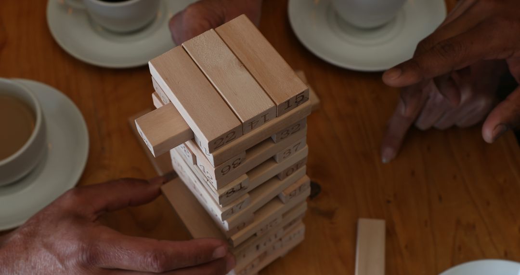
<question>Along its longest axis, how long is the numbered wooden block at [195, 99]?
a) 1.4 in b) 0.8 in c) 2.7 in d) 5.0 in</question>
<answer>c) 2.7 in</answer>
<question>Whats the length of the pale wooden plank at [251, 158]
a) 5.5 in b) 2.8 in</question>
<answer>b) 2.8 in</answer>
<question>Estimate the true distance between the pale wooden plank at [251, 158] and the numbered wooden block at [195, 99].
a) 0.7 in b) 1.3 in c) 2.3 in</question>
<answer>c) 2.3 in</answer>
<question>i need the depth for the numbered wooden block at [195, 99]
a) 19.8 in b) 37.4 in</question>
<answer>a) 19.8 in</answer>
